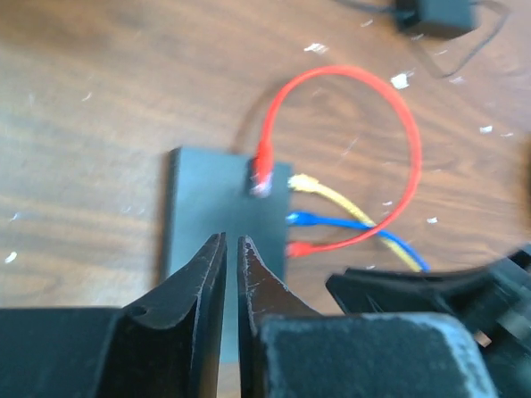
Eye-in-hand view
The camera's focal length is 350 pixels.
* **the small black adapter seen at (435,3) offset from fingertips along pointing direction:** 0.322 m
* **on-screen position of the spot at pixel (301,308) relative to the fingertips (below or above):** below
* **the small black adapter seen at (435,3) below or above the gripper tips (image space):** above
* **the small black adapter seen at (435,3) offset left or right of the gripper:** 0.213 m right
